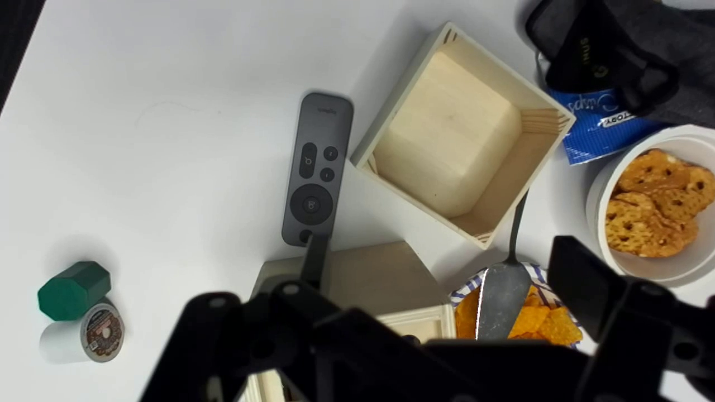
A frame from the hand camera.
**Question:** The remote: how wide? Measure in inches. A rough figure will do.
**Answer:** About 2 inches.

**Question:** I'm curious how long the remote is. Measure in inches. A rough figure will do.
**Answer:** I make the remote about 6 inches.

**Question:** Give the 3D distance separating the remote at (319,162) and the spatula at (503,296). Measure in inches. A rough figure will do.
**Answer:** Around 8 inches, point to point.

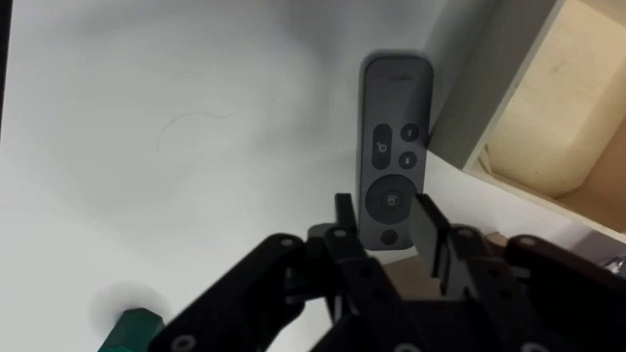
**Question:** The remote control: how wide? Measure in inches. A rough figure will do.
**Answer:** About 2 inches.

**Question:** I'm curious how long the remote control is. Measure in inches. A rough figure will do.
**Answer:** I make the remote control about 6 inches.

